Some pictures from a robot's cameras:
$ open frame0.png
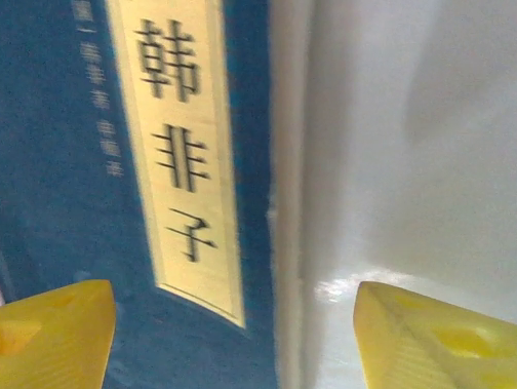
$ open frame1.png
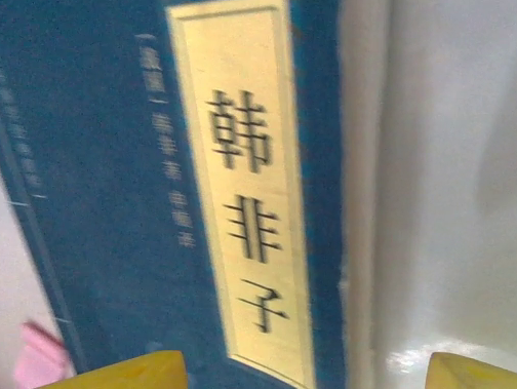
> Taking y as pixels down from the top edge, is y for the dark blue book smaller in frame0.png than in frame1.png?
yes
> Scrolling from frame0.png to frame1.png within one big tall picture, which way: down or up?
up
